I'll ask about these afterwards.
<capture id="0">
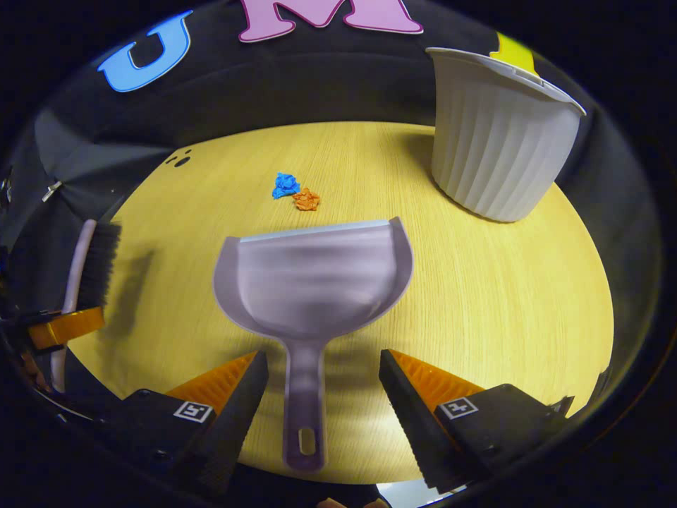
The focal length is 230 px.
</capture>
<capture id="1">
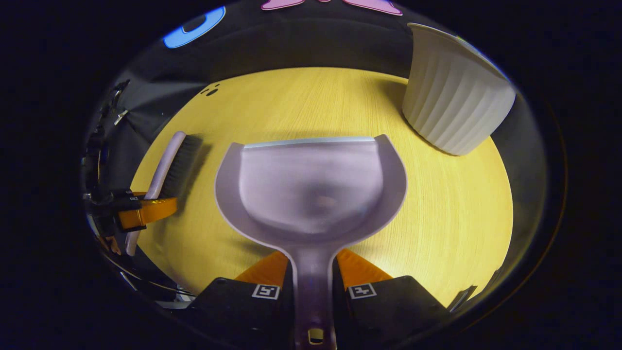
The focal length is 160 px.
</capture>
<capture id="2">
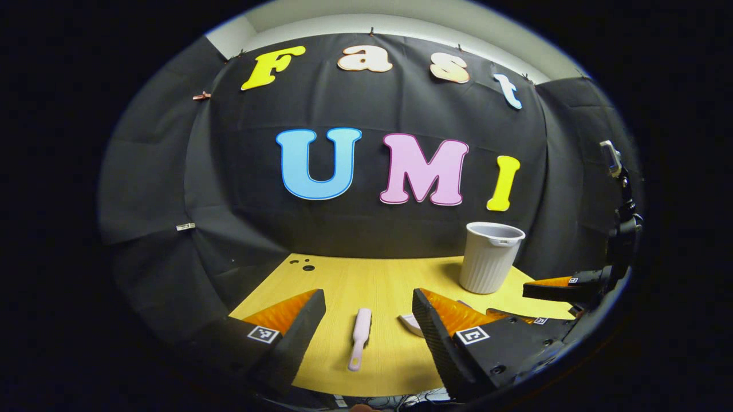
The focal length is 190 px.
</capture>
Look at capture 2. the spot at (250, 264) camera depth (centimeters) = 73
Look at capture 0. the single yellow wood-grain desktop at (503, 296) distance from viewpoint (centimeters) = 20
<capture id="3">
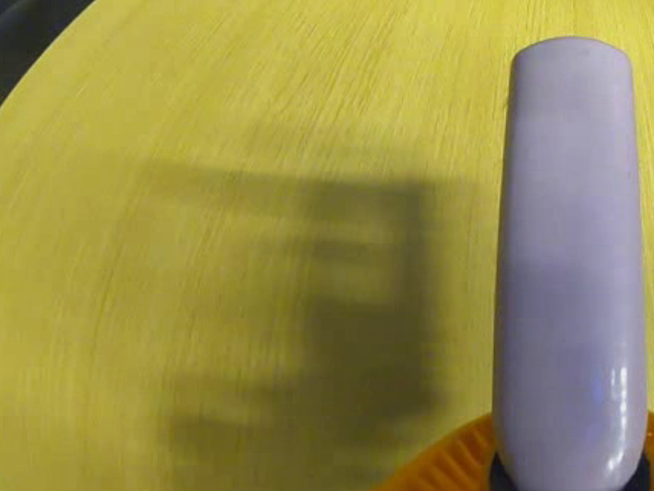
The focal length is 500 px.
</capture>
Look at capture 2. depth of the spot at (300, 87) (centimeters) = 52
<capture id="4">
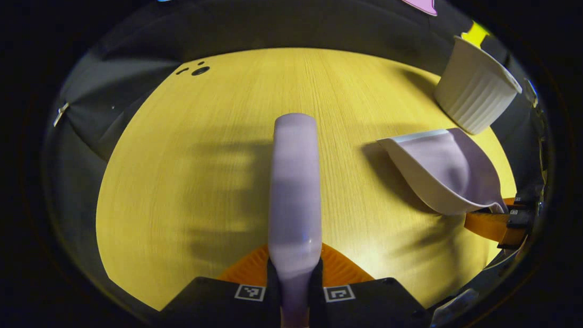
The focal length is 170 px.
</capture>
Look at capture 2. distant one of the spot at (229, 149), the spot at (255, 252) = spot at (255, 252)
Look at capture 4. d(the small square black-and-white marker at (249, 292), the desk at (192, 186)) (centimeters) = 20
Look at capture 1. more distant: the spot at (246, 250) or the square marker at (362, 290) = spot at (246, 250)
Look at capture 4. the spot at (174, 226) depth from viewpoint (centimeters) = 18
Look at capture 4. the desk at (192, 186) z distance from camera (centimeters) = 21
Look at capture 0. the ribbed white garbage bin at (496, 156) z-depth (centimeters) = 18
